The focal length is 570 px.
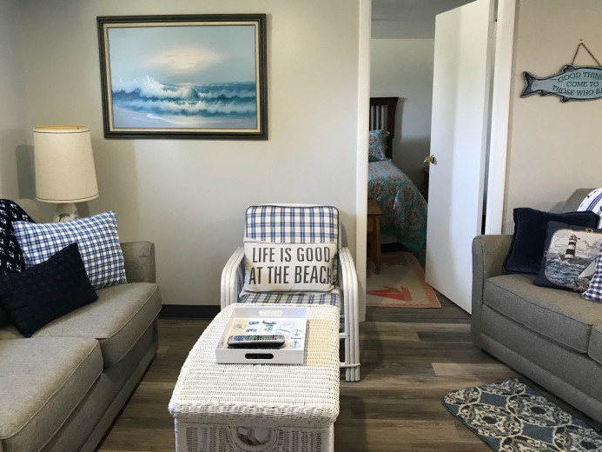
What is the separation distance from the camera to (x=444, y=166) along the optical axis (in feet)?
13.3

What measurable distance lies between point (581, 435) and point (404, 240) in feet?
9.27

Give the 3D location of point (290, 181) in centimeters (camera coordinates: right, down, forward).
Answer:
(-7, -28, 354)

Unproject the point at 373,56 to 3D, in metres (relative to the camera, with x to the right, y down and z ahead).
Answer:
(0.86, -2.01, 6.75)

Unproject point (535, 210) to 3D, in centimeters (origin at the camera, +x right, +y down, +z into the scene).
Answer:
(128, -8, 313)

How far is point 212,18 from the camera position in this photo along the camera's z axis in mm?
3356

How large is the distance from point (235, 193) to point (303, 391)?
1947 millimetres

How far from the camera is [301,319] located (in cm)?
229

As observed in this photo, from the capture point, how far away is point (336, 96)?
3.43m

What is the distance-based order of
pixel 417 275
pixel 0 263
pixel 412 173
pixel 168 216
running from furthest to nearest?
pixel 412 173
pixel 417 275
pixel 168 216
pixel 0 263

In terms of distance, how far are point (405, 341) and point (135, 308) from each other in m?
1.60

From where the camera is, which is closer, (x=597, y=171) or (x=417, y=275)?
(x=597, y=171)

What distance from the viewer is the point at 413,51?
6.73 meters

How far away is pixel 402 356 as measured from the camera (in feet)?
10.4

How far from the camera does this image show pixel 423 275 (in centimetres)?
461

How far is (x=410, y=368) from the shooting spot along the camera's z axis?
10.00 ft

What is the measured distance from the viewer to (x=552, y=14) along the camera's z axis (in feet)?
11.1

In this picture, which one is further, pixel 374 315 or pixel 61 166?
pixel 374 315

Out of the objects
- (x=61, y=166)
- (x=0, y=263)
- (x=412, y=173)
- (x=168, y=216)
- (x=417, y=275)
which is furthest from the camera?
(x=412, y=173)

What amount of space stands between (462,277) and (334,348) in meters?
2.01

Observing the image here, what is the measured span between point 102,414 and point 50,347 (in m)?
0.39

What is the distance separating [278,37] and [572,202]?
1964 millimetres
